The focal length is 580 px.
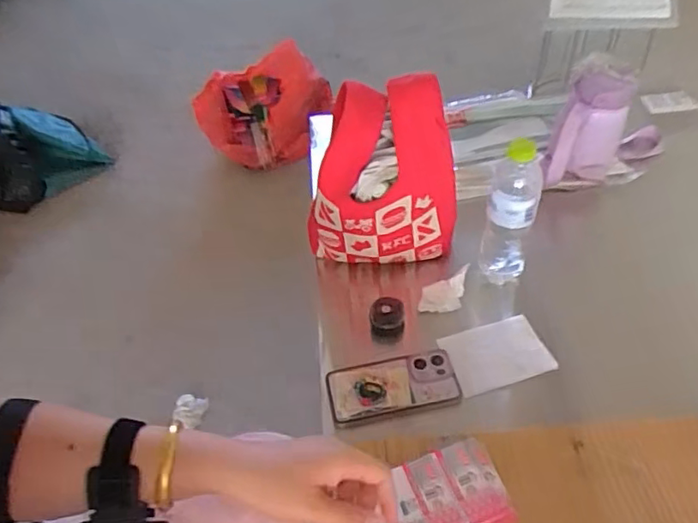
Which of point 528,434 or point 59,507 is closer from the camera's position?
point 59,507

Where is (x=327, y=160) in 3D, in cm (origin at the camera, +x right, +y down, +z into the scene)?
(-2.8, -13.6, 77.6)

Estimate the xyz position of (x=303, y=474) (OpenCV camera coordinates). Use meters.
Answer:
(-0.034, 0.159, 0.431)

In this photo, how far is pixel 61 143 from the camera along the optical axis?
2014mm

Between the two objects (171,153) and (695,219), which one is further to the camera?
(171,153)

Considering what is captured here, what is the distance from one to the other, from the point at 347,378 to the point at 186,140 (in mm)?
1500

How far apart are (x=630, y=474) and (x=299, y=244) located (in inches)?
45.57

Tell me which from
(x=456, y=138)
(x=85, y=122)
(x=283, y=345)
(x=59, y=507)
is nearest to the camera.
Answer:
(x=59, y=507)

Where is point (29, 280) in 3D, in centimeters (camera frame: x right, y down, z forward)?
(-87.0, 5.3, 157.2)

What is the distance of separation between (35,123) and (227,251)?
0.982 metres

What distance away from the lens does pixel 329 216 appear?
2.633 feet

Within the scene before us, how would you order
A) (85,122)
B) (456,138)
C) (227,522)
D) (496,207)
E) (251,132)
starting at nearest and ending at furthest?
1. (227,522)
2. (496,207)
3. (456,138)
4. (251,132)
5. (85,122)

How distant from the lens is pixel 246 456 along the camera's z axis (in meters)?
0.432

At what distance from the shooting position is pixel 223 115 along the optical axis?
2022 millimetres

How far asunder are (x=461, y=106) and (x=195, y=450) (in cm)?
92.1

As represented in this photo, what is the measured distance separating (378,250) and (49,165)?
61.76 inches

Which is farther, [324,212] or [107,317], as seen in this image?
[107,317]

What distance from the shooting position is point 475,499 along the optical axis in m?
0.559

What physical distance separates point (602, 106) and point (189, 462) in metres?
0.796

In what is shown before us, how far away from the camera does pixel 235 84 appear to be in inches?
78.90

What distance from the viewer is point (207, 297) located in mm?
1488

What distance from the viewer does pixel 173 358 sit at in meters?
1.408

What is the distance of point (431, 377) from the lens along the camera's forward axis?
743 mm
